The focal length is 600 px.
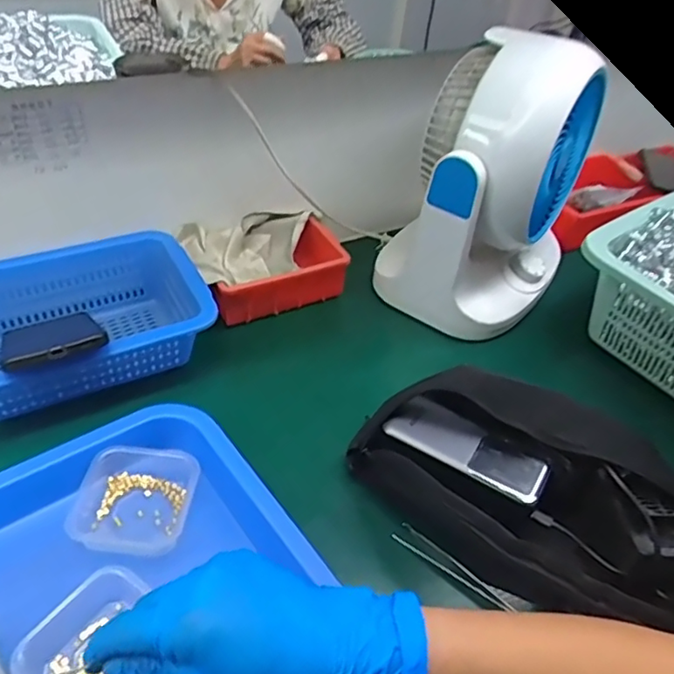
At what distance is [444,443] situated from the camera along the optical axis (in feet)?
1.556

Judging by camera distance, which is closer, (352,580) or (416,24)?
(352,580)

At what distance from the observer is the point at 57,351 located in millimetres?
445

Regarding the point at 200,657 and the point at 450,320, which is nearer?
the point at 200,657

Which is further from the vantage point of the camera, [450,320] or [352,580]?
[450,320]

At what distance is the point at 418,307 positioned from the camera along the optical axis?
2.107ft

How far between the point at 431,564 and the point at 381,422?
0.113m

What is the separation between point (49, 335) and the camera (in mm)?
561

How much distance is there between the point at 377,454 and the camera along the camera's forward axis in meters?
0.468

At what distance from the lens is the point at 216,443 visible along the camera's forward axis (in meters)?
0.471

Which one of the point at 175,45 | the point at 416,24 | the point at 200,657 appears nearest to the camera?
the point at 200,657

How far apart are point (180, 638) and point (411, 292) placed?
0.436 meters

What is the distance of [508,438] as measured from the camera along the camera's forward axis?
477 mm

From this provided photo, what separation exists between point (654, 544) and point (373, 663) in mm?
245

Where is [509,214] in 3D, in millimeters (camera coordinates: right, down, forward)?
(165, -118, 571)

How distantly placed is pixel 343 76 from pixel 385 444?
508 millimetres

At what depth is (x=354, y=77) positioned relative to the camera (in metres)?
0.738

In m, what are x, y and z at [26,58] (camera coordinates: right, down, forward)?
(-0.398, -0.357, 0.762)

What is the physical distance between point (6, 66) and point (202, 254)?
0.373 meters

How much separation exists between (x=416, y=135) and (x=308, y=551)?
1.476 feet

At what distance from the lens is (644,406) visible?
63.1 centimetres

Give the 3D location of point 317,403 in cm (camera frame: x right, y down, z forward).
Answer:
(-1.9, 6.3, 56.3)

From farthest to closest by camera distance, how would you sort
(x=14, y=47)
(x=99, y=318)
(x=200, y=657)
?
(x=14, y=47), (x=99, y=318), (x=200, y=657)
